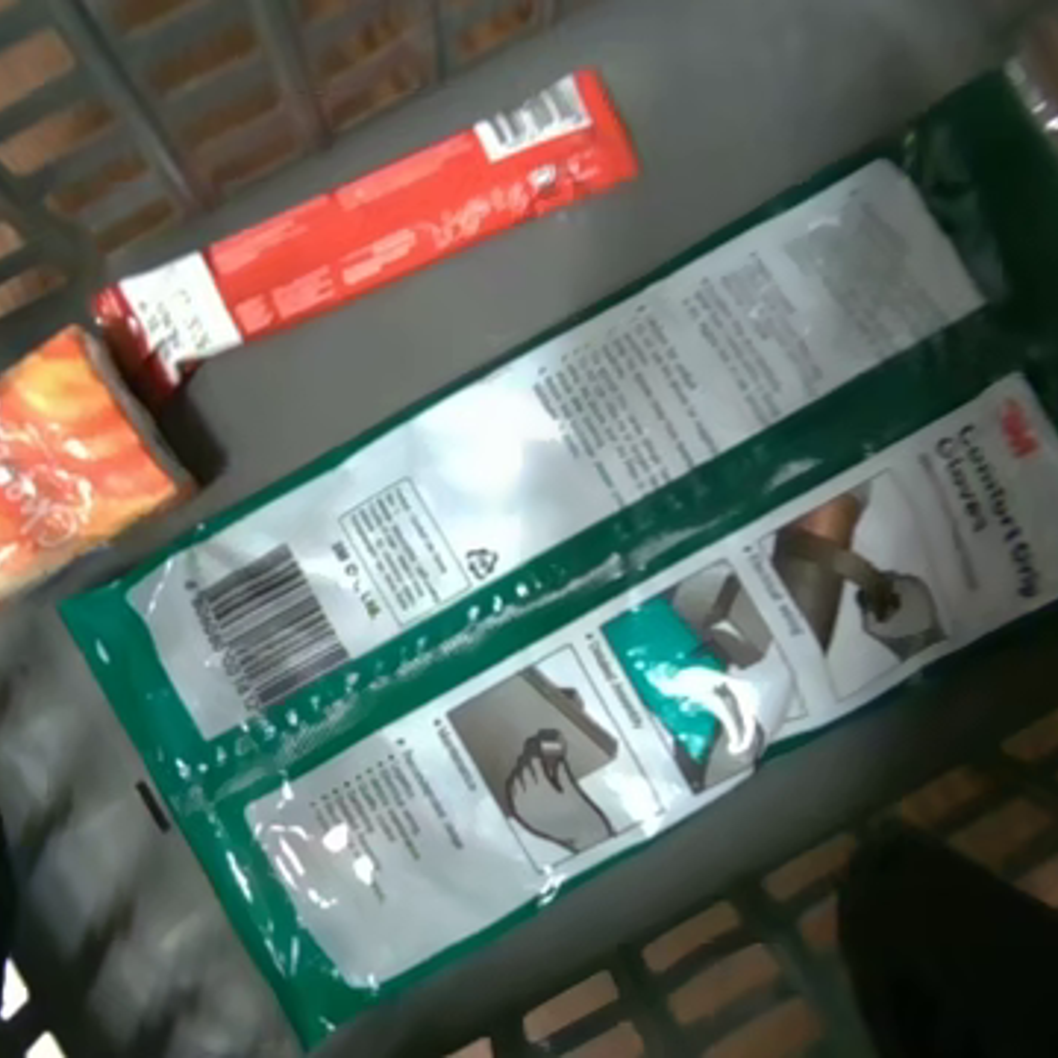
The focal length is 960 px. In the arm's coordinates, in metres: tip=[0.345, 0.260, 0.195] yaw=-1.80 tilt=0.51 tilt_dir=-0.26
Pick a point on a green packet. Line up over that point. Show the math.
Green packet: pixel (665, 559)
Going straight down, the gripper lands at: (420, 684)
Offset right in the image ≈ 0.066 m
Offset up in the image ≈ 0.035 m
Image right, in the arm's axes = (cos(yaw), sin(yaw)) = (cos(-1.80), sin(-1.80)) = (-0.227, -0.974)
Image up, in the arm's axes = (-sin(yaw), cos(yaw)) = (0.974, -0.227)
Move = offset right · image right + offset up · image up = 0.066 · (-0.227, -0.974) + 0.035 · (0.974, -0.227) = (0.019, -0.072) m
Target = tip + move = (0.345, 0.260) + (0.019, -0.072) = (0.364, 0.188) m
Length of the move = √(0.019² + (-0.072)²) = 0.074 m
Lined up already (within 0.02 m)? 0.074 ≥ 0.02, so no
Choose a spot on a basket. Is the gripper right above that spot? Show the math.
Basket: pixel (365, 336)
Going straight down, the gripper lands at: (420, 684)
Offset right in the image ≈ -0.015 m
Offset up in the image ≈ 0.097 m
Image right, in the arm's axes = (cos(yaw), sin(yaw)) = (cos(-1.80), sin(-1.80)) = (-0.227, -0.974)
Image up, in the arm's axes = (-sin(yaw), cos(yaw)) = (0.974, -0.227)
Move = offset right · image right + offset up · image up = -0.015 · (-0.227, -0.974) + 0.097 · (0.974, -0.227) = (0.098, -0.007) m
Target = tip + move = (0.345, 0.260) + (0.098, -0.007) = (0.443, 0.253) m
Length of the move = √(0.098² + (-0.007)²) = 0.098 m
Lined up (within 0.02 m)? 0.098 ≥ 0.02, so no
